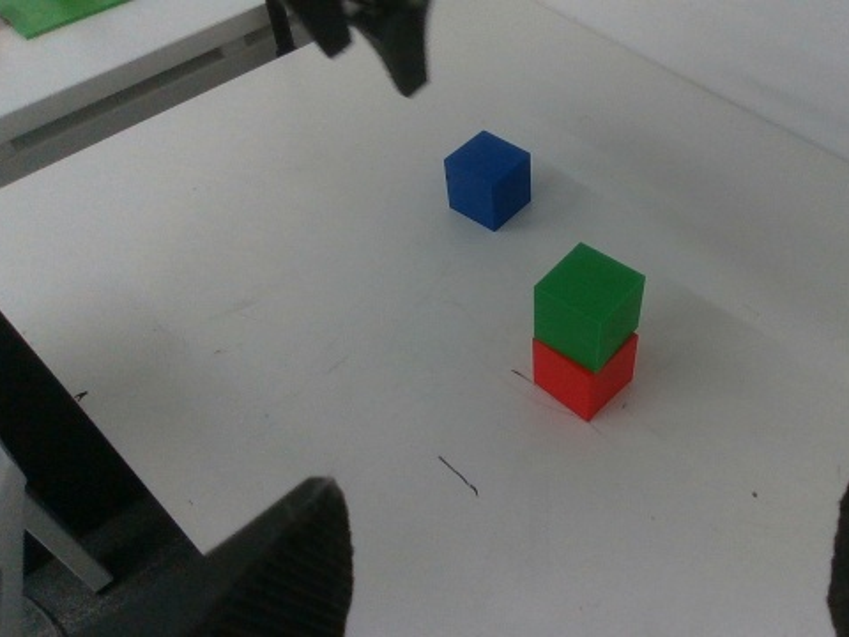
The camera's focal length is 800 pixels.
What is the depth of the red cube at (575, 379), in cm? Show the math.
Actual size ≈ 6.6 cm
Endpoints: (536, 382), (632, 375)
Size in pixels = √((632 - 536)² + (382 - 375)²) = 96 px
Distance = focal length · actual size / size in pixels = 800 · 6.6 / 96 = 55.0 cm
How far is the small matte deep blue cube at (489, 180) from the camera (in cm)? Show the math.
Actual size ≈ 7.8 cm
Endpoints: (447, 158), (529, 201)
Size in pixels = √((529 - 447)² + (201 - 158)²) = 93 px
Distance = focal length · actual size / size in pixels = 800 · 7.8 / 93 = 67.1 cm
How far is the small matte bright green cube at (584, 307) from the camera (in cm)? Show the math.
Actual size ≈ 6.8 cm
Endpoints: (561, 351), (612, 259)
Size in pixels = √((612 - 561)² + (351 - 259)²) = 105 px
Distance = focal length · actual size / size in pixels = 800 · 6.8 / 105 = 51.8 cm
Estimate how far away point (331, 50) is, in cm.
54.0
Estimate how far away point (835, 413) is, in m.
0.551
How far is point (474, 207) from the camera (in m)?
0.655
